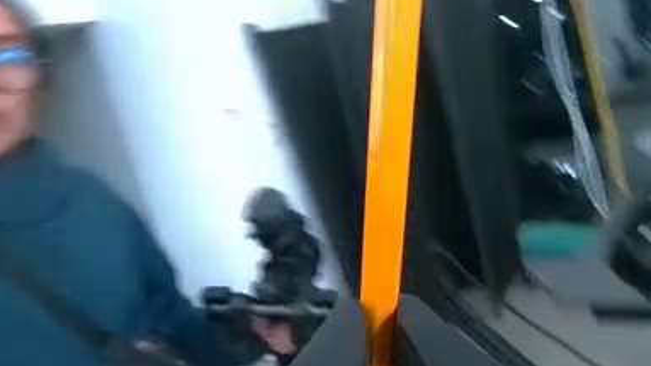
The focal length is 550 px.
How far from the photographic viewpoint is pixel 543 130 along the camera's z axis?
10.592 ft

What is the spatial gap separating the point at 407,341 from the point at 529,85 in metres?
3.37

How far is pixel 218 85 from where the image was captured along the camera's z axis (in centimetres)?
230.2

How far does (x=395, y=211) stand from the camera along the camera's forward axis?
9.4 cm

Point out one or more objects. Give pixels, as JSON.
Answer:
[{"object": "orange-tan pencil", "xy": [396, 89]}]

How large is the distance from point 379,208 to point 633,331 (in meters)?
0.93

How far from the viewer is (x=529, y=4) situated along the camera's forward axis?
3.12 metres

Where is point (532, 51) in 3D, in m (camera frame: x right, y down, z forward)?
(1.164, -0.728, 3.154)

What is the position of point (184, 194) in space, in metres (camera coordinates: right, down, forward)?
(-0.603, 0.054, 2.354)

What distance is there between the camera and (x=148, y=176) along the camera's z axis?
2.37 meters

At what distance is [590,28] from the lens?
10.018ft

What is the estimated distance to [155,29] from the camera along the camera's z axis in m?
2.29

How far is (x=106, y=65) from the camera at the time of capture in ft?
7.60
